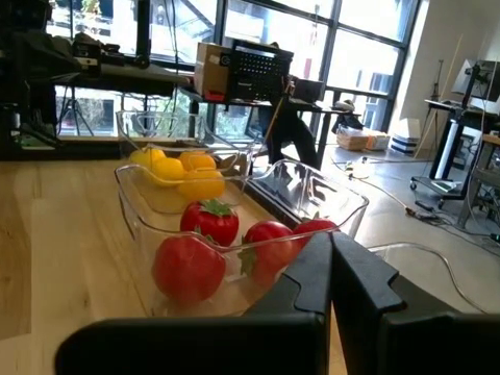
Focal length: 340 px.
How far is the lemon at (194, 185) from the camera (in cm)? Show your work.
Physical span ≈ 7.2 cm
Opposite edges: (177, 189), (223, 181)
Span in pixels = √((223 − 177)² + (189 − 181)²) = 47 px
Distance = focal length × physical span ÷ span in pixels = 340 × 7.2 ÷ 47 = 52.1 cm
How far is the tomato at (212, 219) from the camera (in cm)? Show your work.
Physical span ≈ 6.4 cm
Opposite edges: (185, 210), (238, 229)
Span in pixels = √((238 − 185)² + (229 − 210)²) = 56 px
Distance = focal length × physical span ÷ span in pixels = 340 × 6.4 ÷ 56 = 38.9 cm
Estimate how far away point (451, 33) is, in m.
5.48
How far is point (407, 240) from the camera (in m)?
2.73
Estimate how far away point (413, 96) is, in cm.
565.0
